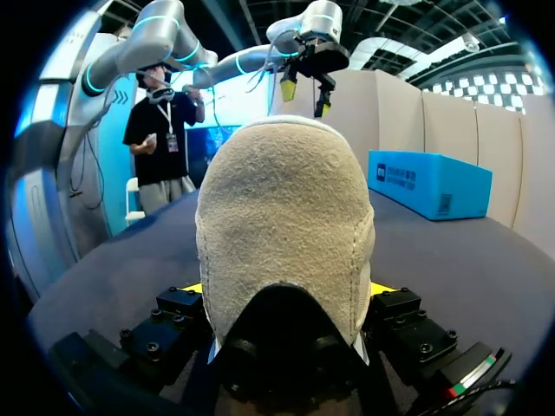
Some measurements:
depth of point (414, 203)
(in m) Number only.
0.358

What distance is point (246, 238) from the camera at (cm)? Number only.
6.3

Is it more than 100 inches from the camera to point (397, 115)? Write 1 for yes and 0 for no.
0

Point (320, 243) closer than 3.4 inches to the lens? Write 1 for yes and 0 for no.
1

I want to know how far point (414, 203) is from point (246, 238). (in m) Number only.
0.430

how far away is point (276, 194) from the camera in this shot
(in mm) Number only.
63

